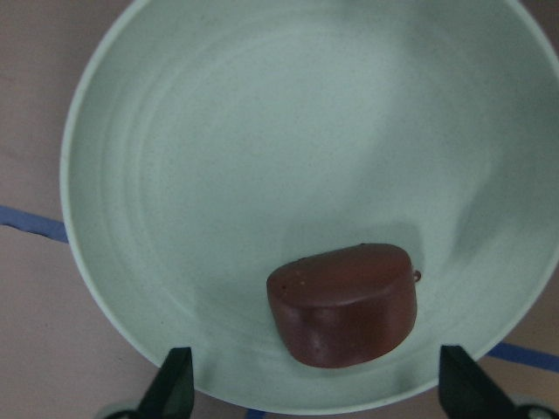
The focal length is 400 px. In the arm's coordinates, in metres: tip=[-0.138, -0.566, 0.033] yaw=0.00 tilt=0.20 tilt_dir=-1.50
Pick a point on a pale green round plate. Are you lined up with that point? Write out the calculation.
Pale green round plate: at (247, 137)
Spot straight below the gripper: (312, 353)
Error right in the picture ~ -0.024 m
Error up in the picture ~ 0.082 m
Picture right, in the arm's axes = (cos(yaw), sin(yaw)) = (cos(0.00), sin(0.00)) = (1.000, 0.000)
Picture up, in the arm's axes = (-sin(yaw), cos(yaw)) = (0.000, 1.000)
Move = error right * picture right + error up * picture up = -0.024 * (1.000, 0.000) + 0.082 * (0.000, 1.000) = (-0.024, 0.082) m
Goal = tip + move = (-0.138, -0.566) + (-0.024, 0.082) = (-0.162, -0.484) m
Distance to move = sqrt((-0.024)**2 + 0.082**2) = 0.085 m
Lined up (within 0.02 m)? 0.085 >= 0.02, so no
